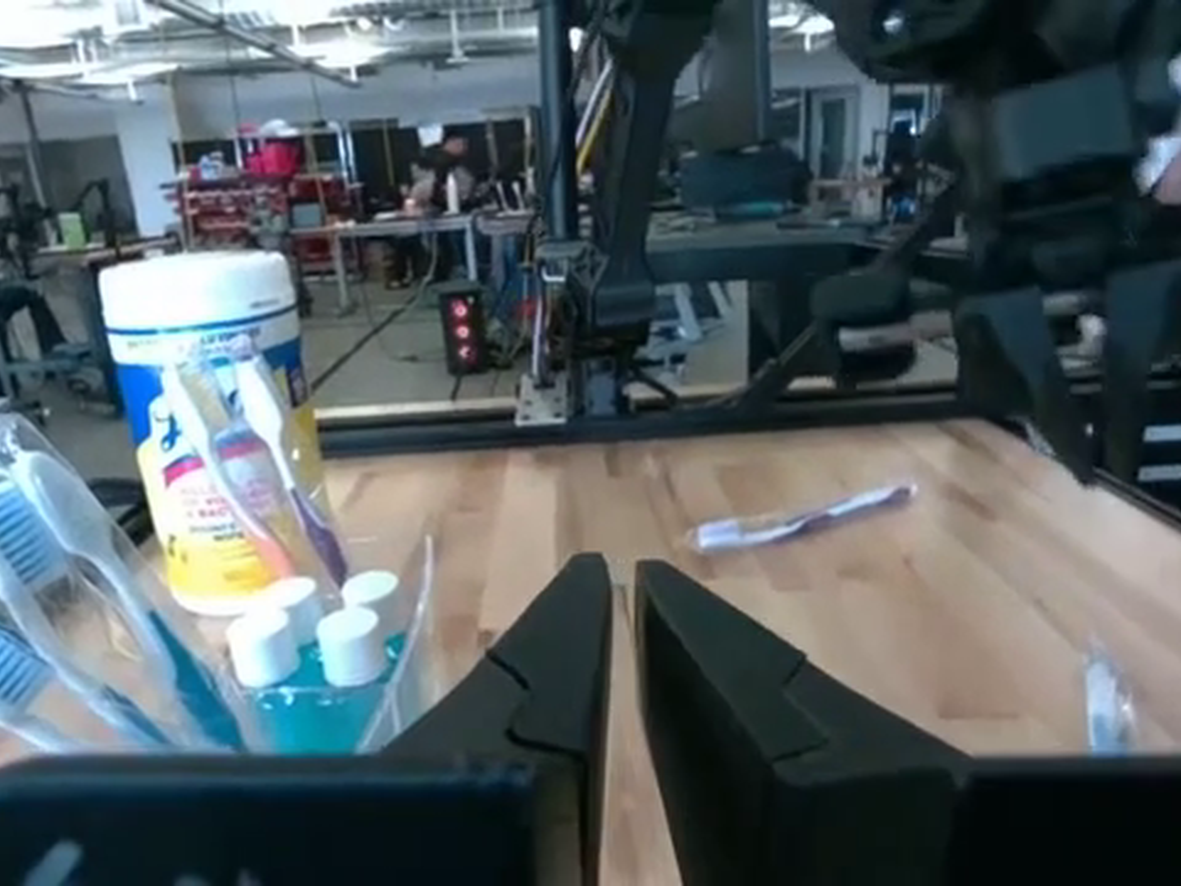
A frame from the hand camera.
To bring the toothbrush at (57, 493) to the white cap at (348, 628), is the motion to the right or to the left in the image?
right
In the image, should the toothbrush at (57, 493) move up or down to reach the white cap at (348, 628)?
down
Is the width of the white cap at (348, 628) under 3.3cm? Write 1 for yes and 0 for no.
1
